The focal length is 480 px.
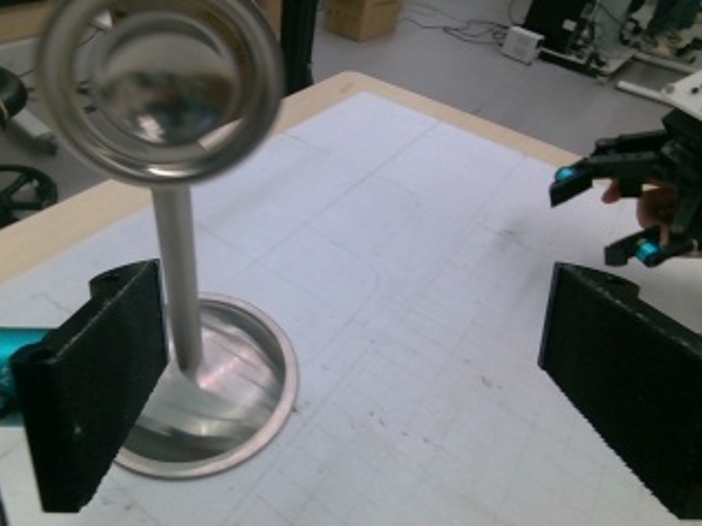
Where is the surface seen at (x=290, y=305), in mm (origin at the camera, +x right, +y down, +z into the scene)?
(-50, 35, 387)

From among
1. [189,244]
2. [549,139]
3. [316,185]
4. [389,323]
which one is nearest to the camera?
[189,244]

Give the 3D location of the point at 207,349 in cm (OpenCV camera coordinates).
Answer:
(-10.3, 6.2, 33.2)

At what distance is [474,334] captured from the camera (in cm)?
40.2

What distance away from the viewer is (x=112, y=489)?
259 millimetres

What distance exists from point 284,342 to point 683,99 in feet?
1.125

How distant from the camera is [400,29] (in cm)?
320.6

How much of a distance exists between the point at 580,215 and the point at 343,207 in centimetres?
27.6

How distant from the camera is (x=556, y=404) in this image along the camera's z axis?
0.364m

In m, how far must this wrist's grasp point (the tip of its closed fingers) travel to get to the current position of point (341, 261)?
0.323

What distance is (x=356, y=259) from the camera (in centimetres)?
44.4

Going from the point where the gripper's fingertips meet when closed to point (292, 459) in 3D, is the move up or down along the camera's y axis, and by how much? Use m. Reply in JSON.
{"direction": "down", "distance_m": 0.115}

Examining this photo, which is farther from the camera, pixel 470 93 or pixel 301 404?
pixel 470 93

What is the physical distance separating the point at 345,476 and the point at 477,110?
2372 mm

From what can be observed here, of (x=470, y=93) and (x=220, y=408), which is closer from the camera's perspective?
(x=220, y=408)

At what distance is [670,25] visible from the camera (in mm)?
3557

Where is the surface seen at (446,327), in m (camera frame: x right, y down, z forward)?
(0.077, 0.053, 0.401)

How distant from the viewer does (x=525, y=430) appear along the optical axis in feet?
1.123

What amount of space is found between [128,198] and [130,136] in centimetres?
35.2

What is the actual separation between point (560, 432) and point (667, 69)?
3931mm

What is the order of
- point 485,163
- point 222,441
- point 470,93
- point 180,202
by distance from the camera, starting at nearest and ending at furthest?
point 180,202 < point 222,441 < point 485,163 < point 470,93

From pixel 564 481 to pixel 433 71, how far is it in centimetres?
271.6

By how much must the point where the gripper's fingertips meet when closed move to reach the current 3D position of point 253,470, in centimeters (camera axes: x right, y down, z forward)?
(-5.8, 11.8, 17.0)

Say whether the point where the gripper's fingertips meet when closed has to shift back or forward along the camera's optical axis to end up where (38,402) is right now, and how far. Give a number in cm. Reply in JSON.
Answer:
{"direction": "back", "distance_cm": 5.3}

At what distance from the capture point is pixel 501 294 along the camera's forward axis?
444mm

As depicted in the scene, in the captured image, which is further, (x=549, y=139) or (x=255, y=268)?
(x=549, y=139)

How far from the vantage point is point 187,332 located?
11.31 inches
